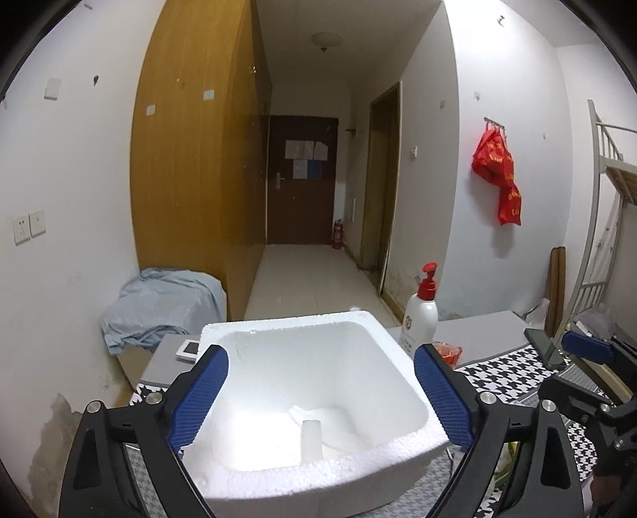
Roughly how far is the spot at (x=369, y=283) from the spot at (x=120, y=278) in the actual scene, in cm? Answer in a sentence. Between the spot at (x=369, y=283) and the spot at (x=120, y=278), the distance is 230 centimeters.
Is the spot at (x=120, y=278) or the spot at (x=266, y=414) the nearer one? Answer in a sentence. Between the spot at (x=120, y=278) and the spot at (x=266, y=414), the one closer to the camera is the spot at (x=266, y=414).
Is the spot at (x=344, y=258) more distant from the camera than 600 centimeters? no
